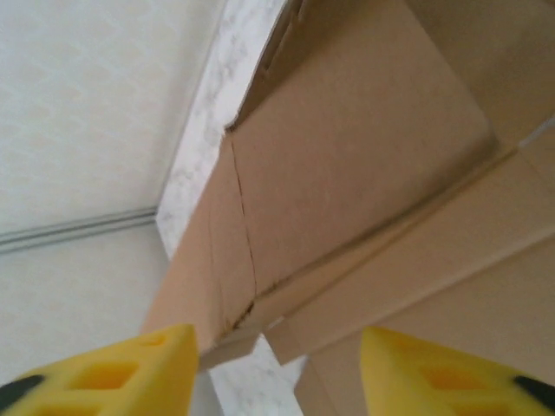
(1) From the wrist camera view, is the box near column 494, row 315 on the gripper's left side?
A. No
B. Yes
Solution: A. No
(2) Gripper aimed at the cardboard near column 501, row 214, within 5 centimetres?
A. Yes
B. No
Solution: B. No
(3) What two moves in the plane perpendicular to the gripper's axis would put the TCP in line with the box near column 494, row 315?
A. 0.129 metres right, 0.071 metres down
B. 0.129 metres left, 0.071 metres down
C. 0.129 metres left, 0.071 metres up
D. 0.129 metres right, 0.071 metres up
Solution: A. 0.129 metres right, 0.071 metres down
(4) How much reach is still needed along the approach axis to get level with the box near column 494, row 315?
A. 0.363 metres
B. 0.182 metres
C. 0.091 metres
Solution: C. 0.091 metres
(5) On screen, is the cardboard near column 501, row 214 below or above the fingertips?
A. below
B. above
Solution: B. above
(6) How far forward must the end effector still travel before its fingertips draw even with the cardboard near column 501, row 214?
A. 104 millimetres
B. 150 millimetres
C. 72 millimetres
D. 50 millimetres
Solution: A. 104 millimetres
